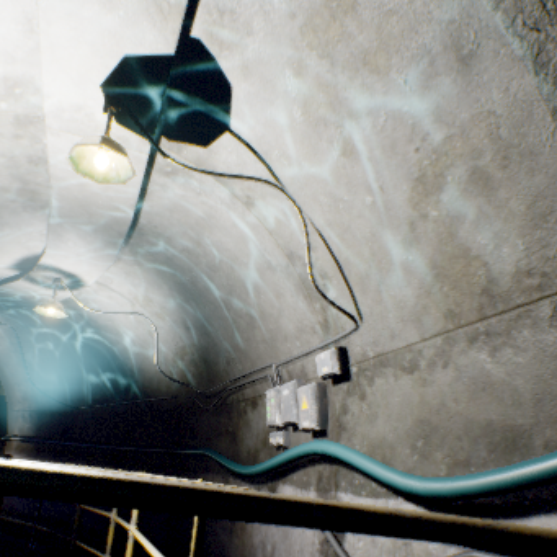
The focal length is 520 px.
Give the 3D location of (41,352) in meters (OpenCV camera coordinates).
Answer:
(-4.60, 1.42, 9.55)

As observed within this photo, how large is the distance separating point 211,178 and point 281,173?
79 cm

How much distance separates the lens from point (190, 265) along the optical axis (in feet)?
19.5

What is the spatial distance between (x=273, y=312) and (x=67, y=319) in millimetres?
5088

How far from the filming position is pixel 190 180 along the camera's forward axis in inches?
185

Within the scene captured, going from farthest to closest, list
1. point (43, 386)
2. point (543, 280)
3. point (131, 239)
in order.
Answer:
point (43, 386), point (131, 239), point (543, 280)

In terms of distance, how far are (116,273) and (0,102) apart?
3.29 m

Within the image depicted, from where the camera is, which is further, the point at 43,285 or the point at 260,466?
the point at 43,285

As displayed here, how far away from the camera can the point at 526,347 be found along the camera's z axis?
8.62 ft

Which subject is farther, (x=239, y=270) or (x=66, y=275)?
(x=66, y=275)

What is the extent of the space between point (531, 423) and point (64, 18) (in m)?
3.33

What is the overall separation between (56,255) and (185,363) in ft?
7.56

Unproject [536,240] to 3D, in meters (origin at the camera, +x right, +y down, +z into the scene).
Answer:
(1.15, -0.14, 2.61)

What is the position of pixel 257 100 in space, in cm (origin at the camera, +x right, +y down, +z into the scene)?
(-17, -112, 365)

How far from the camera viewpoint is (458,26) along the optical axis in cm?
263

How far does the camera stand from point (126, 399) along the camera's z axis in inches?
346

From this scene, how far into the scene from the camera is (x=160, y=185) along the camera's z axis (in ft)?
16.1

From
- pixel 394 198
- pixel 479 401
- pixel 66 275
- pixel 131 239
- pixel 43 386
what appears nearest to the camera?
pixel 479 401

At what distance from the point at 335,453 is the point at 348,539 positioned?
64 cm

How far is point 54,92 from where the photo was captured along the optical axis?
148 inches

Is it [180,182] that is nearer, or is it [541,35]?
[541,35]

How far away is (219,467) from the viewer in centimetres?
646

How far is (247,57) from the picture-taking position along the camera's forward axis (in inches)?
135
